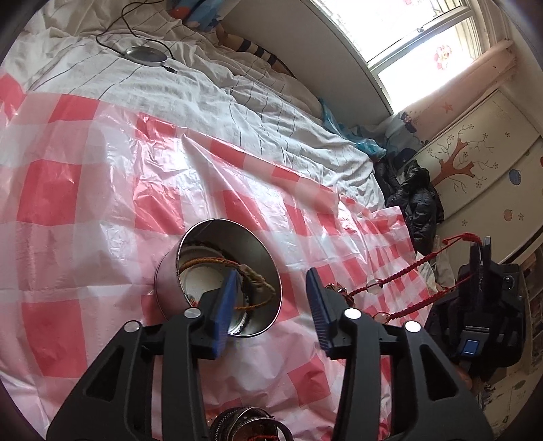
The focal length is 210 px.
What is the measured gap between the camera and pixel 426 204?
0.816m

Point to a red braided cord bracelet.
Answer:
(421, 263)

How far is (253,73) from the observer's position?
58.5cm

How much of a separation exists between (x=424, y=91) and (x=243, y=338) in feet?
5.313

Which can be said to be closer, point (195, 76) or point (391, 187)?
point (195, 76)

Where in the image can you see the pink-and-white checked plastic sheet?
[85,189]

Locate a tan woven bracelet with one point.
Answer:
(259, 279)

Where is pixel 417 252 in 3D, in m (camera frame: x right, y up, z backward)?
(0.670, -0.143, -0.767)

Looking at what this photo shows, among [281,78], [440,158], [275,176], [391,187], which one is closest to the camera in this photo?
[275,176]

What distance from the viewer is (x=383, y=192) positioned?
37.98 inches

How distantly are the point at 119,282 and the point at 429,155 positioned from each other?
2.028 meters

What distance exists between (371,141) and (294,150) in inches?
31.16

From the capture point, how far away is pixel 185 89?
0.313 m

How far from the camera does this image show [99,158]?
0.133 metres

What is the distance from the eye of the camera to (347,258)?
0.378 m

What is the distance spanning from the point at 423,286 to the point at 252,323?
2.443 ft

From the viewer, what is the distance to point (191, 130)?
10.09 inches

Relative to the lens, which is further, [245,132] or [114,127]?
[245,132]

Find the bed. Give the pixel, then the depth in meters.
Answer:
[203,88], 0.374 meters

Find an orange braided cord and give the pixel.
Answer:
(210, 262)

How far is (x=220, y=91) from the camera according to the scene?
41.4 centimetres

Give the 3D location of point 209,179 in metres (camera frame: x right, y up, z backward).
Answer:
(-0.074, 0.051, -0.247)
